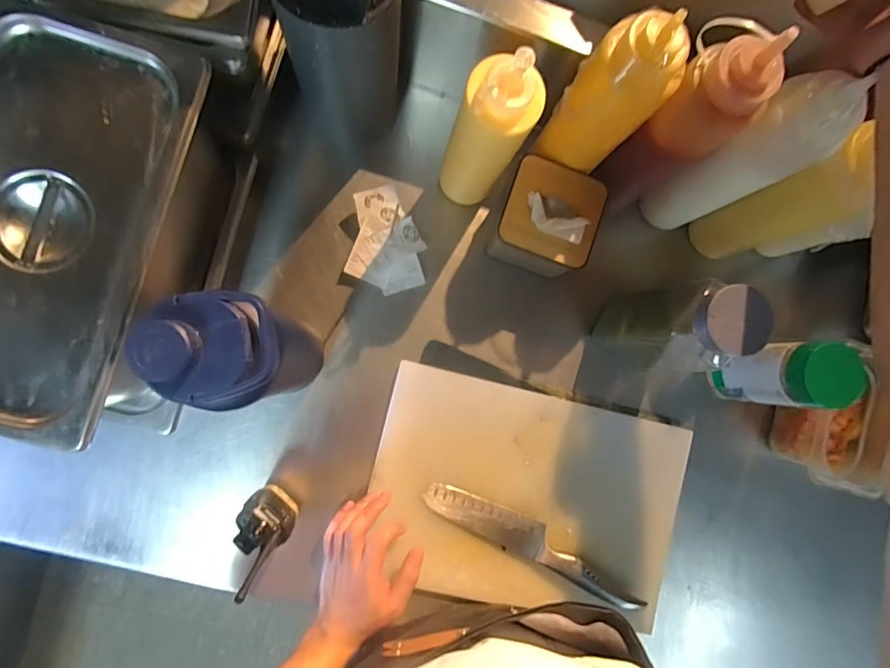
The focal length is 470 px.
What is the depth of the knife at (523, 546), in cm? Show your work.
Edge pixels: (424, 492), (647, 604)
Real span across the view ≈ 30.5 cm
Span in pixels = sqrt((647 - 424)^2 + (604 - 492)^2) = 250 px
Depth = focal length * real span / span in pixels = 470 * 30.5 / 250 = 57.3 cm
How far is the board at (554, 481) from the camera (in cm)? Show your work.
Edge pixels: (373, 459), (672, 533)
Real span across the view ≈ 38.0 cm
Span in pixels = sqrt((672 - 373)^2 + (533 - 459)^2) = 308 px
Depth = focal length * real span / span in pixels = 470 * 38.0 / 308 = 58.0 cm
